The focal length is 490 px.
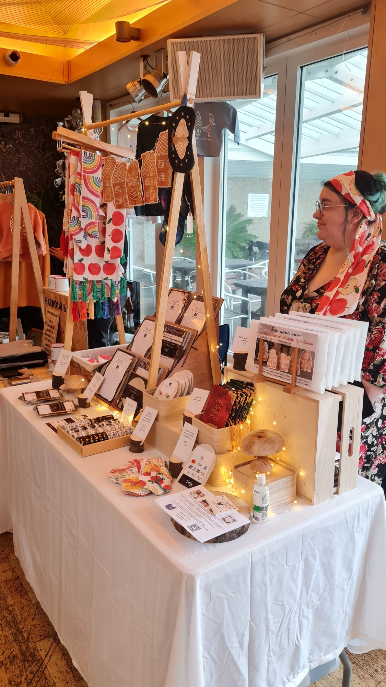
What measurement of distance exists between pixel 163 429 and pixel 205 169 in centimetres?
277

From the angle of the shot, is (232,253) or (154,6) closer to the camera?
(154,6)

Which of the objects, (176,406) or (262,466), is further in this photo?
(176,406)

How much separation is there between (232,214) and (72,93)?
204 centimetres

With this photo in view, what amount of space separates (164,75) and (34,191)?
2.58m

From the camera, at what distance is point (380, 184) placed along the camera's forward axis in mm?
1744

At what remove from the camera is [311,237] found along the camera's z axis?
3.20 m

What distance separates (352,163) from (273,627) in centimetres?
249

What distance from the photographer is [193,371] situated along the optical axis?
1916 millimetres

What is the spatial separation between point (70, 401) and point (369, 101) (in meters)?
1.95

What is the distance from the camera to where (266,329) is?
139cm

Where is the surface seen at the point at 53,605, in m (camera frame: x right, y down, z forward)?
(-0.50, 0.95, 1.79)

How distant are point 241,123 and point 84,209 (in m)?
1.83

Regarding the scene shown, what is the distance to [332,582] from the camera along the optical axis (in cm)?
135

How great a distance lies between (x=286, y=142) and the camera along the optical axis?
317cm

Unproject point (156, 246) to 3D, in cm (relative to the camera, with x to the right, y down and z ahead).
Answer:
(-34, -91, 461)

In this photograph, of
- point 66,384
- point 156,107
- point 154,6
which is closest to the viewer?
point 156,107

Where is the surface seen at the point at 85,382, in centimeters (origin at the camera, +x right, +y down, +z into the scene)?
(-49, 18, 225)

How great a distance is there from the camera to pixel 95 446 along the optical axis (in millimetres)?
1669

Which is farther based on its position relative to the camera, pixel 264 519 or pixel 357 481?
pixel 357 481

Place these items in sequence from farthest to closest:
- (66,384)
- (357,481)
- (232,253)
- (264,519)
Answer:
(232,253) → (66,384) → (357,481) → (264,519)

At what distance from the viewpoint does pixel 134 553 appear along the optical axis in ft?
4.11

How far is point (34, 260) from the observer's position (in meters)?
3.29
